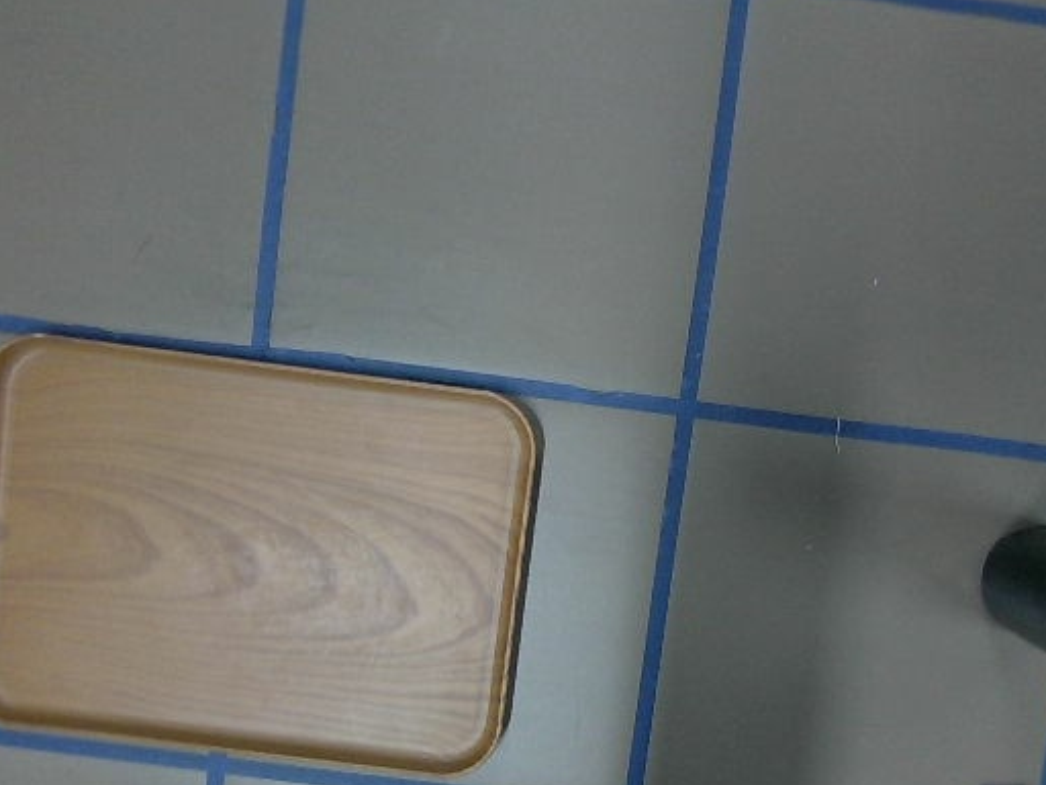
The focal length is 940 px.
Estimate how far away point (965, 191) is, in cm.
53.2
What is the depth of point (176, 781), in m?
0.55
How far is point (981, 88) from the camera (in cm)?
52.8
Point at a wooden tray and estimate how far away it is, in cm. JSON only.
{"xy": [227, 552], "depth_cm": 53.8}
